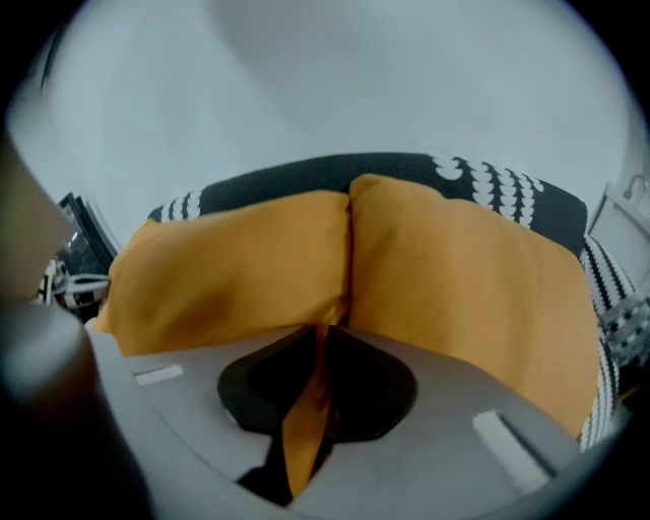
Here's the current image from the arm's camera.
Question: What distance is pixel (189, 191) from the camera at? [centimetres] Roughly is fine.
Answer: approx. 27 centimetres

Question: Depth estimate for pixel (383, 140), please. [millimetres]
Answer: approx. 202 millimetres

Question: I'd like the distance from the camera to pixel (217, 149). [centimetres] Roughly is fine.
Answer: approx. 23 centimetres

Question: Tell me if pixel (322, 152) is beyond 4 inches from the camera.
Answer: yep

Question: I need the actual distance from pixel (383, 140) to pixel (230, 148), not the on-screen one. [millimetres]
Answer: approx. 274 millimetres

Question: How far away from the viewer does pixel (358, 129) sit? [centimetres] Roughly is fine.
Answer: approx. 20 centimetres

